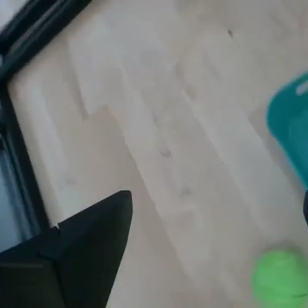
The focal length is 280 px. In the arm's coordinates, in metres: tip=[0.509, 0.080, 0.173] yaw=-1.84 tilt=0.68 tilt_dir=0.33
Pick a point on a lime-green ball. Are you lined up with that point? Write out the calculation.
Lime-green ball: at (281, 275)
Spot straight below the gripper: (283, 209)
Error right in the picture ≈ 0.000 m
Error up in the picture ≈ -0.052 m
Picture right, in the arm's axes = (cos(yaw), sin(yaw)) = (cos(-1.84), sin(-1.84)) = (-0.266, -0.964)
Picture up, in the arm's axes = (-sin(yaw), cos(yaw)) = (0.964, -0.266)
Move = error right × picture right + error up × picture up = 0.000 × (-0.266, -0.964) + (-0.052) × (0.964, -0.266) = (-0.050, 0.014) m
Target = tip + move = (0.509, 0.080) + (-0.050, 0.014) = (0.459, 0.094) m
Distance to move = √((-0.050)² + 0.014²) = 0.052 m
Lined up (within 0.02 m)? 0.052 ≥ 0.02, so no
